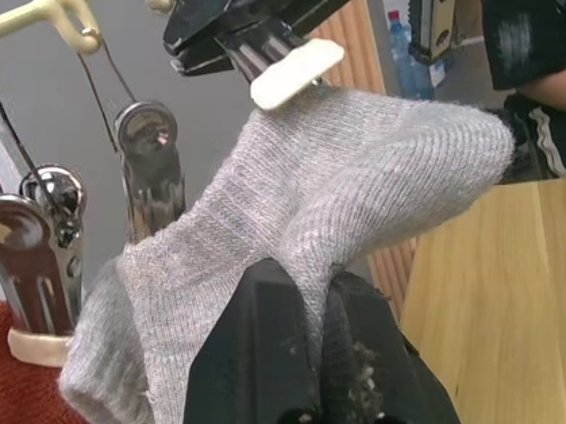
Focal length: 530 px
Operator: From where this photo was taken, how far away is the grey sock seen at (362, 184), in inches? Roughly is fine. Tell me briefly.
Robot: The camera is separated from the grey sock seen at (362, 184) by 4 in.
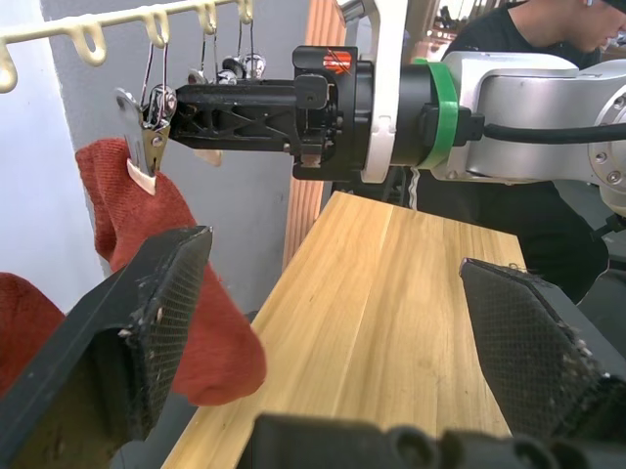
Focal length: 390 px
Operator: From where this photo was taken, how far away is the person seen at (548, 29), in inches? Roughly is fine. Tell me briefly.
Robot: The camera is separated from the person seen at (548, 29) by 33 in.
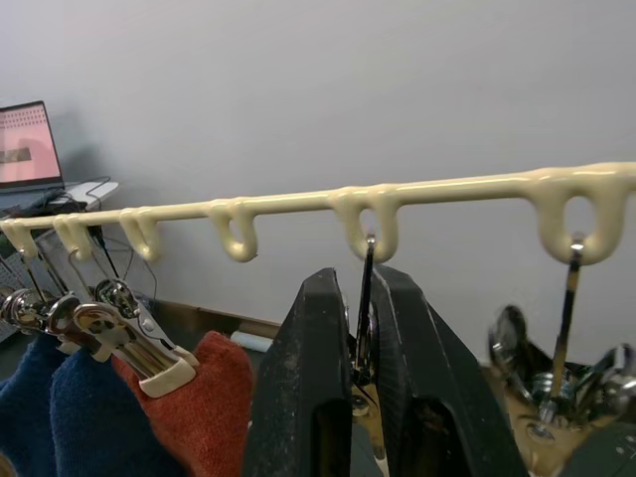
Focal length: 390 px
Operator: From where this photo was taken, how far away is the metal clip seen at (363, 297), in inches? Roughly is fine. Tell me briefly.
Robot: The camera is separated from the metal clip seen at (363, 297) by 4 in.
